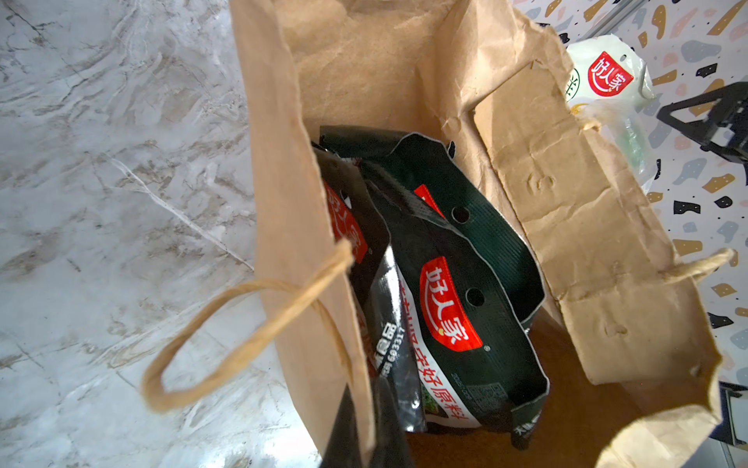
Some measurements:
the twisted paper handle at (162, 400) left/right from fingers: left 8.1 inches
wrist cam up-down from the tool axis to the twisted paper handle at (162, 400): down 6.2 inches
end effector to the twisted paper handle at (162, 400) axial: 4.0 inches
